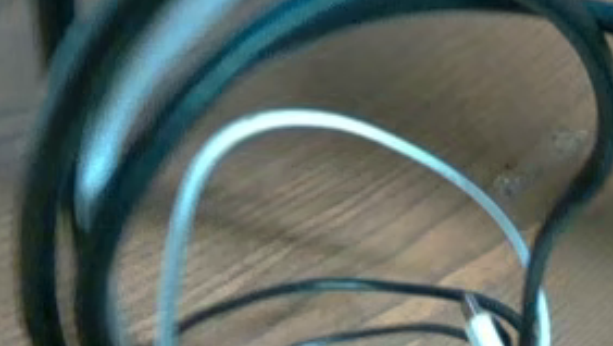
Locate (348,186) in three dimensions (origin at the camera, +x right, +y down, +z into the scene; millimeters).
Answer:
(25, 8, 406)

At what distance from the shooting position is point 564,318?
0.396m

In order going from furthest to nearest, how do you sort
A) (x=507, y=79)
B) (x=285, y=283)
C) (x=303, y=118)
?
(x=507, y=79), (x=303, y=118), (x=285, y=283)

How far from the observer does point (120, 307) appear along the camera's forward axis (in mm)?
355

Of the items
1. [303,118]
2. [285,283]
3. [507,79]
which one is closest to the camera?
[285,283]

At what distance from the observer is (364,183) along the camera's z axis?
16.07 inches

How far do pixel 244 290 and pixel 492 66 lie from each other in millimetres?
222

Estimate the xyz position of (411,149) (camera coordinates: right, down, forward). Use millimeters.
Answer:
(63, -14, 418)

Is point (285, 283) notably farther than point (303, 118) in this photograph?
No

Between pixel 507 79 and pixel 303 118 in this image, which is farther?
pixel 507 79

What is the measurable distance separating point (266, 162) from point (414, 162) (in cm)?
8.8

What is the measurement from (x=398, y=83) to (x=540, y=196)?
0.112 meters

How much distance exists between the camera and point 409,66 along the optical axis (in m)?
0.448

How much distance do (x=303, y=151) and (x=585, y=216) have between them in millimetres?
181

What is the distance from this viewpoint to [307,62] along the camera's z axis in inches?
17.09

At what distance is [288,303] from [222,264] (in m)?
0.040

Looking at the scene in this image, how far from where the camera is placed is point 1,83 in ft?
1.285

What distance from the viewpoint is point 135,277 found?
0.363 metres

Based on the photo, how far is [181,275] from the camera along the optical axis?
1.200 feet

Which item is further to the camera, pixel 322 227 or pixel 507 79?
pixel 507 79

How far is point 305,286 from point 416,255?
0.220 feet

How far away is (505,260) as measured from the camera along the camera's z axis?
40.5 centimetres

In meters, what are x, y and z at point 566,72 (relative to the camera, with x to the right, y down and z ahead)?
(0.177, -0.068, 0.470)
